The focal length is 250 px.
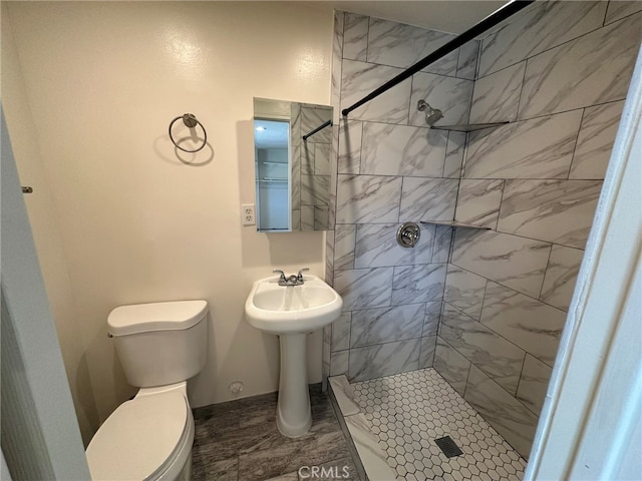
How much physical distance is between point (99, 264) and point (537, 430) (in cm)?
178

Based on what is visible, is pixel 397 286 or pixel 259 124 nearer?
pixel 259 124

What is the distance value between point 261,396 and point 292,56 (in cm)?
210

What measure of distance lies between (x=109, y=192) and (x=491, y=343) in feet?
7.51

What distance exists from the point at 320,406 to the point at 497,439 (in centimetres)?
107

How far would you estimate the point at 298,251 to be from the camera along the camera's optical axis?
1.59 metres

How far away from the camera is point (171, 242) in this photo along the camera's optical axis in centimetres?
138

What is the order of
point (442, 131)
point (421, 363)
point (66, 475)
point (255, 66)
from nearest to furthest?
1. point (66, 475)
2. point (255, 66)
3. point (442, 131)
4. point (421, 363)

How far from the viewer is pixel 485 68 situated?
5.05 feet

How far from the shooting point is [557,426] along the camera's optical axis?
0.39 metres

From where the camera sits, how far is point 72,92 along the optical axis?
44.8 inches

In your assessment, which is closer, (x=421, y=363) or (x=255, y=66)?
(x=255, y=66)

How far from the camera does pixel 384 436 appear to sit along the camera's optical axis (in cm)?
147

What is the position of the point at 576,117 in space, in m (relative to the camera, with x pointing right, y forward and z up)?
(1.14, 1.12, 0.55)

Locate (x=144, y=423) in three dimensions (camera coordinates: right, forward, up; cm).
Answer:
(-74, 106, -77)

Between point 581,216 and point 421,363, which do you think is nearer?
point 581,216

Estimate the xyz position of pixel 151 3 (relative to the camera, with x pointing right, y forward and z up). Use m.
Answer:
(-0.77, 1.15, 1.08)

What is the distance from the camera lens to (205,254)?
1441 millimetres

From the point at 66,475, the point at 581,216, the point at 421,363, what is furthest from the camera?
the point at 421,363

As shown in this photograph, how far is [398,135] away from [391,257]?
0.78 m

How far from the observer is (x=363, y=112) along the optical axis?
147cm

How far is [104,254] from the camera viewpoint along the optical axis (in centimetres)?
131

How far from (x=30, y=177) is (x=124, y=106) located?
50cm
